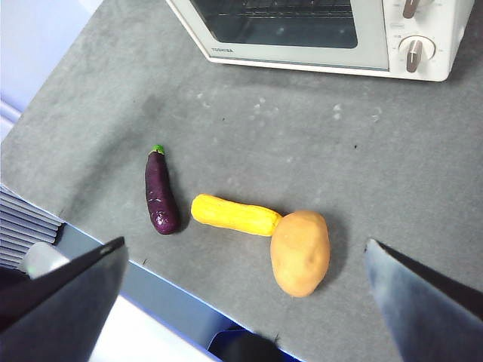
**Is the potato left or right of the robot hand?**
Right.

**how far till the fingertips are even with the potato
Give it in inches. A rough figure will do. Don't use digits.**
Seven inches.

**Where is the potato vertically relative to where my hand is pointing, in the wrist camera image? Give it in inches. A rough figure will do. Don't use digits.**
Five inches down.

